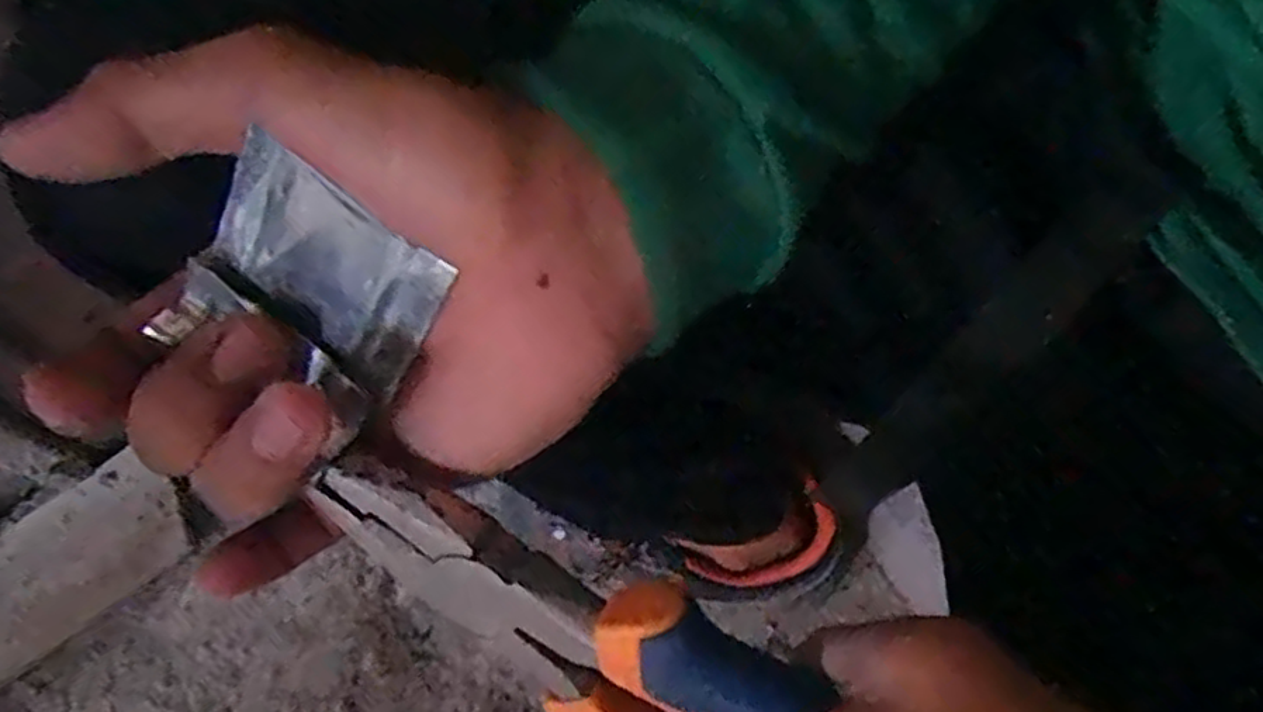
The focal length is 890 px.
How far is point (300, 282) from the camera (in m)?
0.199
